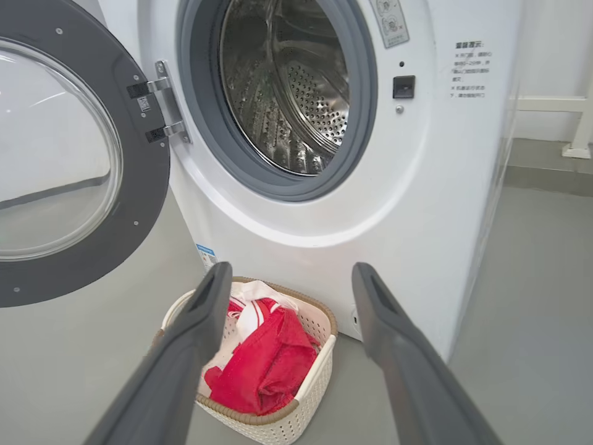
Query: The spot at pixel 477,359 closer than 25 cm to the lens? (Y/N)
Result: N
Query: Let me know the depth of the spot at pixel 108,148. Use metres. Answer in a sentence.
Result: Relative to the camera, the spot at pixel 108,148 sits at a depth of 0.447 m.
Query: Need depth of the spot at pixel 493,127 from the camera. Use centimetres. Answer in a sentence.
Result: The distance from the camera to the spot at pixel 493,127 is 27.1 cm.
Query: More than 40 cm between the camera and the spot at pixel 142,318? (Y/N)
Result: Y
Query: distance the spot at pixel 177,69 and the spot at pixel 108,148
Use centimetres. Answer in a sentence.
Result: The 3D distance between the spot at pixel 177,69 and the spot at pixel 108,148 comes to 16.3 cm.
